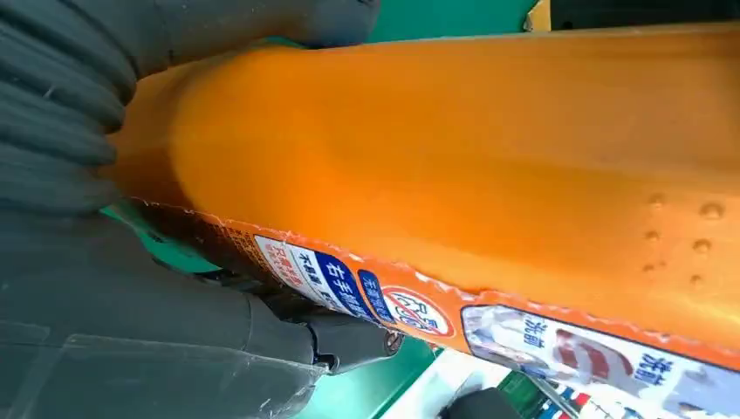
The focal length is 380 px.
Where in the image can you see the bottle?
(455,167)

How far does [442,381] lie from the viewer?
745 millimetres

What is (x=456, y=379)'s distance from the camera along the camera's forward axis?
0.795 metres
